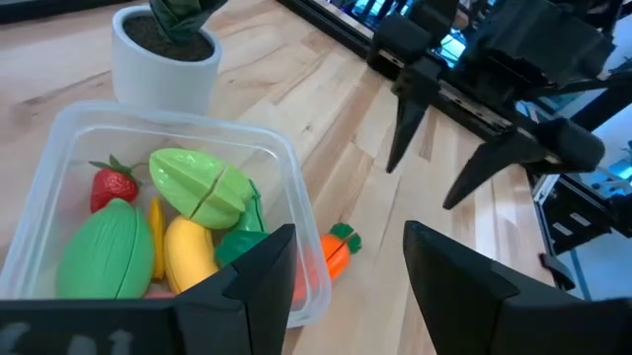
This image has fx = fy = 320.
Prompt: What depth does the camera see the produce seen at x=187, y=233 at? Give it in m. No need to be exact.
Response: roughly 0.23 metres

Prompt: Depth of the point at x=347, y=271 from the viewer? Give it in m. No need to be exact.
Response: roughly 0.31 metres

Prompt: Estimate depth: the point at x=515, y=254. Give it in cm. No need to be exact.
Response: roughly 46 centimetres

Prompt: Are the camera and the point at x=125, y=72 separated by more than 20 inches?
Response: no

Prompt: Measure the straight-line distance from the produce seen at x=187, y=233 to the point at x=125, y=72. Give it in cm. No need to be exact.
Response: roughly 17 centimetres

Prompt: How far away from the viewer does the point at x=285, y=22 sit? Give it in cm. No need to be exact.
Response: roughly 62 centimetres

